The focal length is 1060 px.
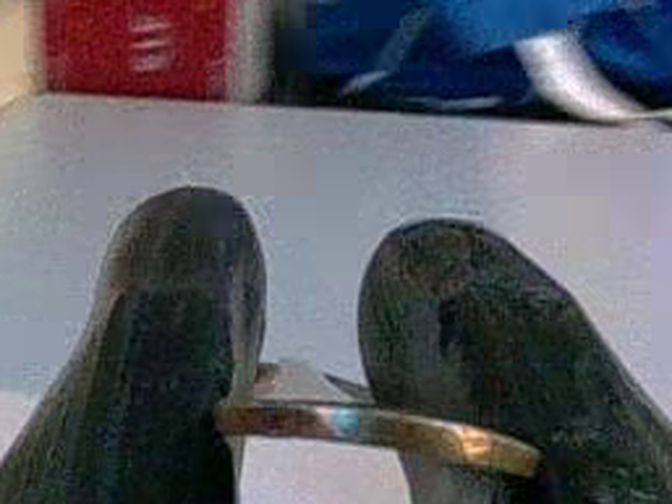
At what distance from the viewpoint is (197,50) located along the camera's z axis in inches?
31.94

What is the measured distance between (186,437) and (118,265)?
1.01 inches

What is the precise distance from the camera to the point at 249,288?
0.290 ft

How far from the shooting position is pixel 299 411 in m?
0.065

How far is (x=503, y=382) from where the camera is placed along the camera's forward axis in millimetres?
72

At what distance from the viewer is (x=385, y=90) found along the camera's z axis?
2.807 ft

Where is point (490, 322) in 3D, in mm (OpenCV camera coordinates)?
(11, 5, 77)

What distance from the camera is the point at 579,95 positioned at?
0.805m

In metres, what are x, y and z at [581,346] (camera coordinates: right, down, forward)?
(0.017, 0.006, 0.075)

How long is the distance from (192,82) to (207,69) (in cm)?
1.6

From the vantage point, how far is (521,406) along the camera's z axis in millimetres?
70

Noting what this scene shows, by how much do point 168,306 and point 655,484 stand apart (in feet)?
0.111

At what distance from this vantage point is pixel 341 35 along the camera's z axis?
86.3 cm

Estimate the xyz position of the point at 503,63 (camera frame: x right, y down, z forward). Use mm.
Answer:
(126, -144, 818)

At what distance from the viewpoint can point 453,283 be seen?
83mm

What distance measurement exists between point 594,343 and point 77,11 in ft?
2.606
